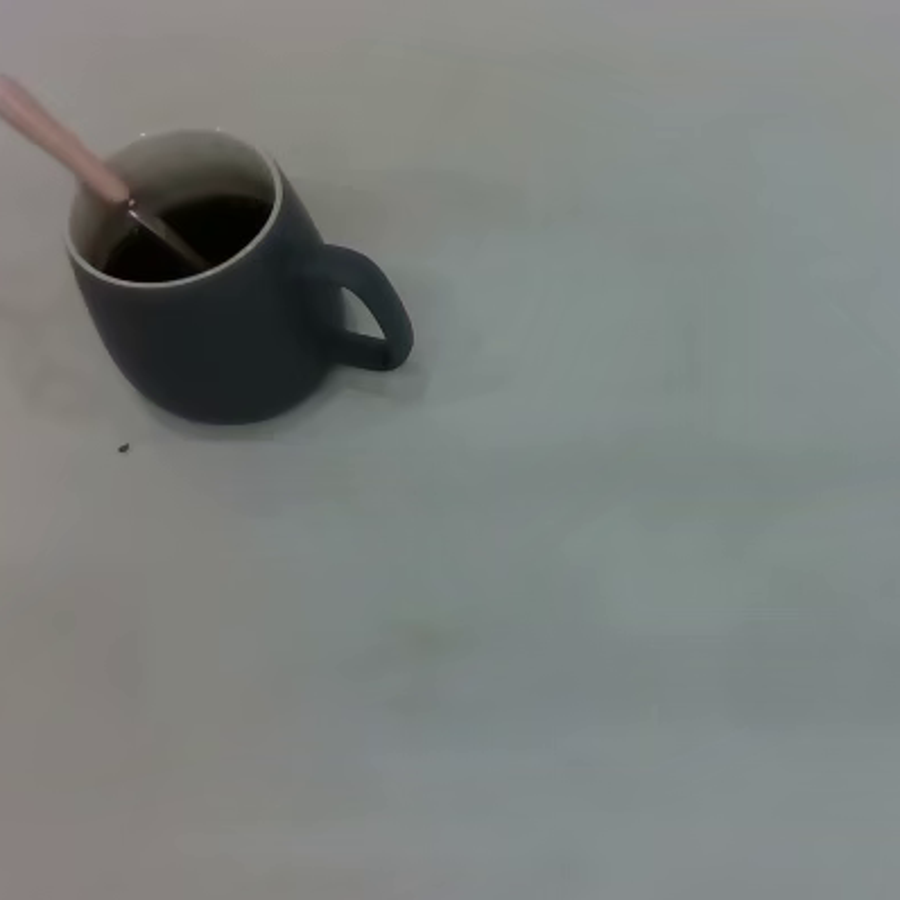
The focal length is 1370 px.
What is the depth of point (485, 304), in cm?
59.5
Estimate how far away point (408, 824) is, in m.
0.48
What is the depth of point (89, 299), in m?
0.51
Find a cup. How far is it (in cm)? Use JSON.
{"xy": [213, 306], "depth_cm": 51.2}
